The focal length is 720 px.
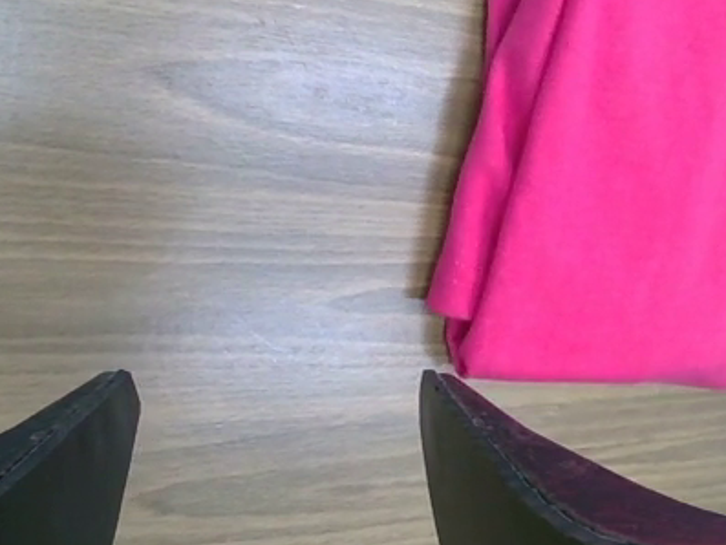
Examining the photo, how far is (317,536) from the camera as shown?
26.1cm

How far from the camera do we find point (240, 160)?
0.220 meters

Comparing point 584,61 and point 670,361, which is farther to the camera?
point 670,361

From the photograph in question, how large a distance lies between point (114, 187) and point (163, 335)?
4.8 cm

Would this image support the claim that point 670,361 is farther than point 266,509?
Yes

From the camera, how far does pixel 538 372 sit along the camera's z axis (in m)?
0.266

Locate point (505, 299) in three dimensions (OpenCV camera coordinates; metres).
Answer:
(0.049, 0.009, 0.251)

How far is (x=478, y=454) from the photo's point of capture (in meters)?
0.104

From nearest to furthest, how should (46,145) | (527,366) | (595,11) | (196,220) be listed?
(46,145)
(196,220)
(595,11)
(527,366)

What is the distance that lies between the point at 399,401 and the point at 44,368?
0.412 ft

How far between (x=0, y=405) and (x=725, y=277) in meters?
0.272

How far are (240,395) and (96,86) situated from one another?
106 mm

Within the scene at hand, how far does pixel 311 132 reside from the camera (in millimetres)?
230

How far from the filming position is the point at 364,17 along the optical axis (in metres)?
0.231

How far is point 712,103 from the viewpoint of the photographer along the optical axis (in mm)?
277

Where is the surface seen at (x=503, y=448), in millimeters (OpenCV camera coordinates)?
(19, 24, 99)

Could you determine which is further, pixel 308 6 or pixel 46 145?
pixel 308 6

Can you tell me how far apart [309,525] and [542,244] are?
13.1 cm

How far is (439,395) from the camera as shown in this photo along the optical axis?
13.2 centimetres

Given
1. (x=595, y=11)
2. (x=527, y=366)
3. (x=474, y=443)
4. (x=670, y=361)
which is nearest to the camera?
(x=474, y=443)

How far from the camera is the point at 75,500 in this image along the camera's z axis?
0.108 meters

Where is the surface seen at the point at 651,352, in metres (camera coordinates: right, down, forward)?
(0.112, 0.031, 0.287)

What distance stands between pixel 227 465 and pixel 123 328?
0.061m
